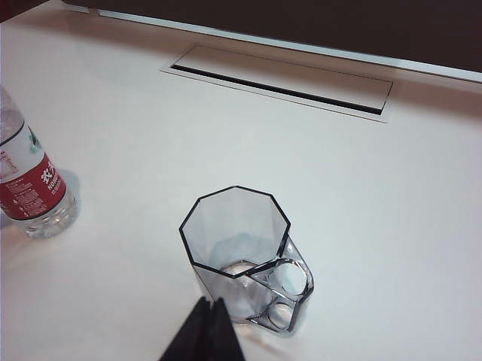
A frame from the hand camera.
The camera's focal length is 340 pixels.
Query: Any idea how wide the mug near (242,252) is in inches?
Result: 3.1
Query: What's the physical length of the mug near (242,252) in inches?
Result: 5.4
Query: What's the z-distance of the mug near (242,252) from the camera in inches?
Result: 13.0
